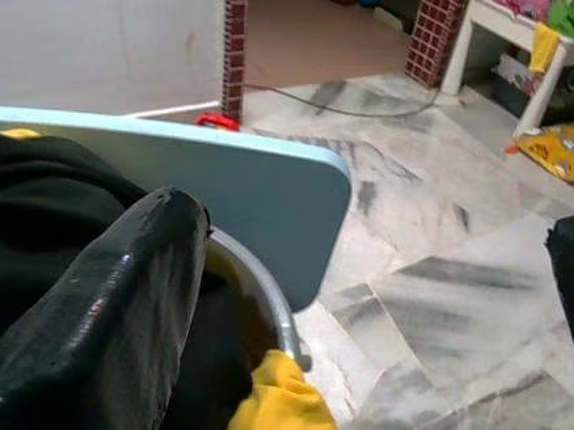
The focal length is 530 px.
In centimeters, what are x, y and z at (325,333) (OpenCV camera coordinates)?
(7.8, 23.6, 106.1)

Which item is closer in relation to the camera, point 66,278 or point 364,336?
point 66,278

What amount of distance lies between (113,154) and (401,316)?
797 millimetres

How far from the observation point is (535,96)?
1590 mm

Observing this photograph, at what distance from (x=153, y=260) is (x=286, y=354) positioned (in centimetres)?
28.5

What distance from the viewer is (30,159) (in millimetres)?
332

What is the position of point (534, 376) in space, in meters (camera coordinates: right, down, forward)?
(0.483, 0.317, 1.008)

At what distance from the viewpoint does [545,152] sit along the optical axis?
156.3 centimetres

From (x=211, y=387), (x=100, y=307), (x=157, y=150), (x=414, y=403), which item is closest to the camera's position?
(x=100, y=307)

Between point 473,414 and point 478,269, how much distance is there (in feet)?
1.25

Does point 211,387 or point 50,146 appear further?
point 50,146

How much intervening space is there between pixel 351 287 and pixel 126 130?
2.589ft

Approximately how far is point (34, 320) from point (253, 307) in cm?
33.9

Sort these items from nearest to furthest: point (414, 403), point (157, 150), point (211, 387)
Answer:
point (211, 387) < point (157, 150) < point (414, 403)

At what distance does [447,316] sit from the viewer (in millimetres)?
1110

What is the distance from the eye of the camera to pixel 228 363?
0.30 m

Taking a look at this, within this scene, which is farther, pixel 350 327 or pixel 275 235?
pixel 350 327

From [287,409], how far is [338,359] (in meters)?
0.73

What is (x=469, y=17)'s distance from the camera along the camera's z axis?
1.75m

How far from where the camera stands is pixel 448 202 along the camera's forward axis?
140.6 cm

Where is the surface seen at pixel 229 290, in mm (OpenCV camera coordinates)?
(-34, 46, 332)

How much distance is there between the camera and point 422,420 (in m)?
0.93

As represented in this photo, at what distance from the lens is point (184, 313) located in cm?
9.3
